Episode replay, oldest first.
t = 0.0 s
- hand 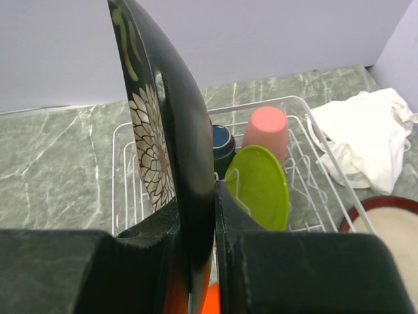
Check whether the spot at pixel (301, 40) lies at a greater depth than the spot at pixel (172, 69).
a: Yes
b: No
a

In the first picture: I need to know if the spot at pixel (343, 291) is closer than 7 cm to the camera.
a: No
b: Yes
b

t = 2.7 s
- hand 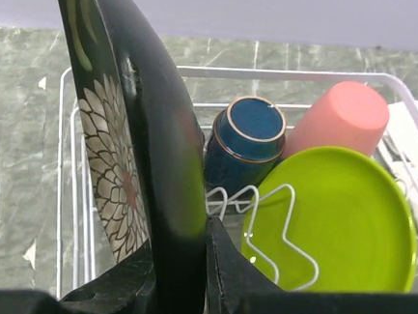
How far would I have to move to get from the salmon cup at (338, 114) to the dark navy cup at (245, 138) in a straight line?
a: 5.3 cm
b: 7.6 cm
b

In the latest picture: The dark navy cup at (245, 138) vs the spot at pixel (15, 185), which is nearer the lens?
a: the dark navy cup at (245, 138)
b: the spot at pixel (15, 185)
a

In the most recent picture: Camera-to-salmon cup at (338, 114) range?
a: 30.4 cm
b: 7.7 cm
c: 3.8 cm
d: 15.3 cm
a

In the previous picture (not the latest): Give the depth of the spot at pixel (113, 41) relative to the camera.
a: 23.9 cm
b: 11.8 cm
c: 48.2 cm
c

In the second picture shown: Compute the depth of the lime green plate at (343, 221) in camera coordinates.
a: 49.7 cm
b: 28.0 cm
b

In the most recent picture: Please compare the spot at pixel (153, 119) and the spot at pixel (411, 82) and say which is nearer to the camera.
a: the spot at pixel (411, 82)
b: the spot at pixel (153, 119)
b

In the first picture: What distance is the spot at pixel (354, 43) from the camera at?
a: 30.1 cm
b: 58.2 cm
b

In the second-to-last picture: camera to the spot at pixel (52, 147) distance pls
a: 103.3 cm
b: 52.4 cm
b

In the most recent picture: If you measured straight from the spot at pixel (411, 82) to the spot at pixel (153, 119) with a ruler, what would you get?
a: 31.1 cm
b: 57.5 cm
b

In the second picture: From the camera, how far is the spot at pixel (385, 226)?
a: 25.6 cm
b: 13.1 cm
a

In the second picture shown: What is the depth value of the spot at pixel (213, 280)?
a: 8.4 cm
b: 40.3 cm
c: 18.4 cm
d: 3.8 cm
a

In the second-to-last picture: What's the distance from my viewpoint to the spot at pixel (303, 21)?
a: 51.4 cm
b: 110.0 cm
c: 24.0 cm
a

